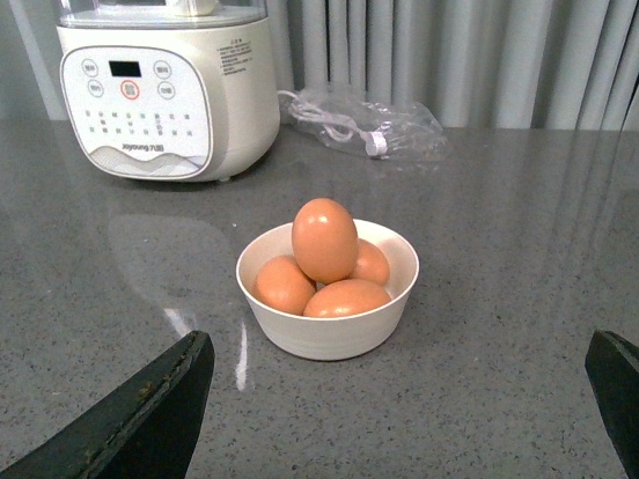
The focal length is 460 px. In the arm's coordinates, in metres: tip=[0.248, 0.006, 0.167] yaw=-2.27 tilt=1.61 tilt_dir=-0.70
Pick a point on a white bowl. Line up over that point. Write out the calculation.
White bowl: at (331, 332)
Going straight down, the gripper lands: below the picture
Error right in the picture ~ -0.024 m
Error up in the picture ~ 0.130 m
Picture right, in the arm's axes = (cos(yaw), sin(yaw)) = (cos(-2.27), sin(-2.27)) = (-0.644, -0.765)
Picture up, in the arm's axes = (-sin(yaw), cos(yaw)) = (0.765, -0.644)
Move = error right * picture right + error up * picture up = -0.024 * (-0.644, -0.765) + 0.130 * (0.765, -0.644) = (0.115, -0.065) m
Goal = tip + move = (0.248, 0.006) + (0.115, -0.065) = (0.363, -0.059) m
Length of the move = sqrt(0.115**2 + (-0.065)**2) = 0.132 m
Lined up already (within 0.02 m)? 0.132 >= 0.02, so no
